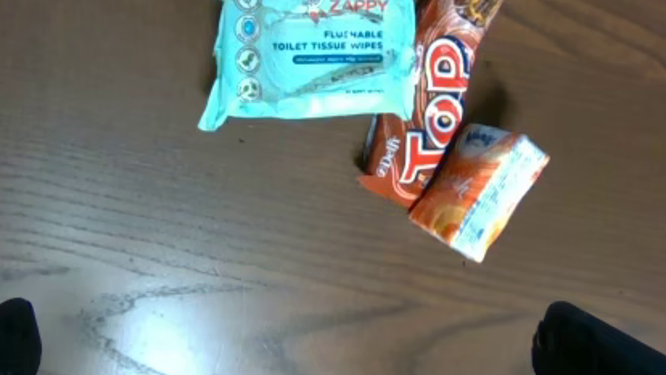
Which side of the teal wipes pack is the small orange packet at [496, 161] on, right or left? right
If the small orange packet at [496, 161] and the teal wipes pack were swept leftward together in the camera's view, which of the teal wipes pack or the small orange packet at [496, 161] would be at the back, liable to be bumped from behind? the small orange packet
